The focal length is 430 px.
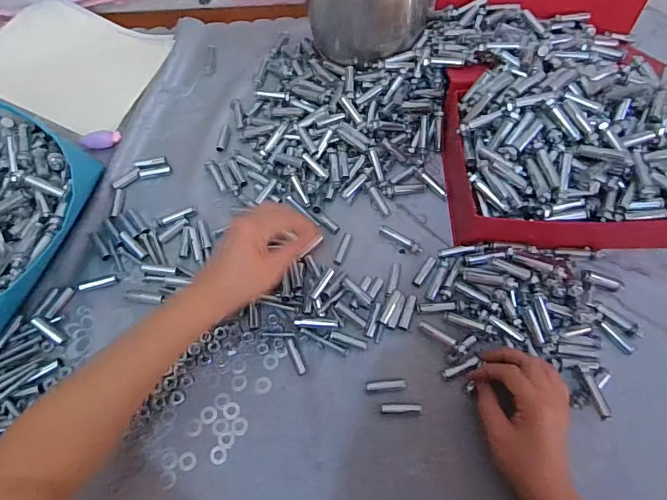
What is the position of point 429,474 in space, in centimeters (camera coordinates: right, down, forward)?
(9.0, 21.0, 40.7)

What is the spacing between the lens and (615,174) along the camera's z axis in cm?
45.9

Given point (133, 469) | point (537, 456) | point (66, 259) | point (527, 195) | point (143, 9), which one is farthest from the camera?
point (143, 9)

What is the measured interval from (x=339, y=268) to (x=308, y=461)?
0.662ft

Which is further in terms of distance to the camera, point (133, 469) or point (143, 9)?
point (143, 9)

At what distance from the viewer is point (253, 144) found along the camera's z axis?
57.4 centimetres

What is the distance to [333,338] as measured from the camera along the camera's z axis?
1.508 ft

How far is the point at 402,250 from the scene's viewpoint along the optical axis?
51.7 centimetres

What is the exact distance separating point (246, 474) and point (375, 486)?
0.12m

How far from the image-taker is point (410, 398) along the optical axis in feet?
1.42

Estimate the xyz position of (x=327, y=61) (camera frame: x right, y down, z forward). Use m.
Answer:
(-0.008, -0.261, 0.603)

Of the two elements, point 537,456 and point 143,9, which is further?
point 143,9

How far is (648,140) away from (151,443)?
595 millimetres

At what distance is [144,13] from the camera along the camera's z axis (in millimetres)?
709

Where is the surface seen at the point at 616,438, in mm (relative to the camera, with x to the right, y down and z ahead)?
(272, 182, 418)

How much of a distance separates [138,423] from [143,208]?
25.2 cm

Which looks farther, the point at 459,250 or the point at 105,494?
the point at 459,250

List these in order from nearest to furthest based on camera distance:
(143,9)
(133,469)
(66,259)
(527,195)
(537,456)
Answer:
(537,456) < (133,469) < (527,195) < (66,259) < (143,9)

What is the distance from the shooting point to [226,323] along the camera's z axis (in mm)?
474

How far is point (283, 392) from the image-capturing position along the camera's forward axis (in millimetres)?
443

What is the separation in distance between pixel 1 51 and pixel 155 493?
663 millimetres

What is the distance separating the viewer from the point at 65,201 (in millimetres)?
454

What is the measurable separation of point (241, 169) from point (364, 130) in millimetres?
165
